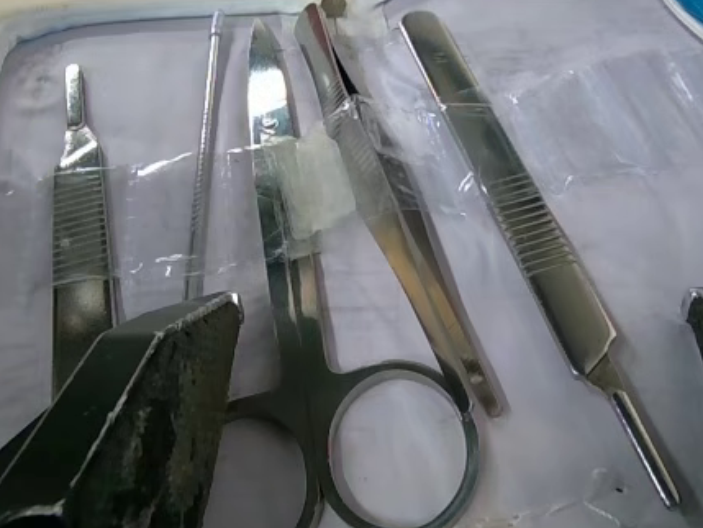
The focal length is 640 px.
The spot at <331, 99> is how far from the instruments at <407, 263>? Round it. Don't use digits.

Five centimetres

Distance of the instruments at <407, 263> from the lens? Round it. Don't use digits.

Eleven centimetres

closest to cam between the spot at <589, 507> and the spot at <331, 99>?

The spot at <589, 507>

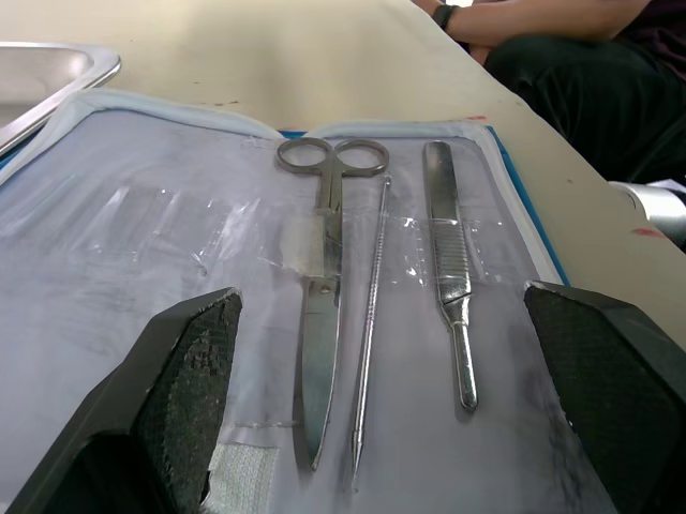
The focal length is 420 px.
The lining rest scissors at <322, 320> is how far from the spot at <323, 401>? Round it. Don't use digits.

Two centimetres

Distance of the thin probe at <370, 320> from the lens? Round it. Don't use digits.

Eleven centimetres

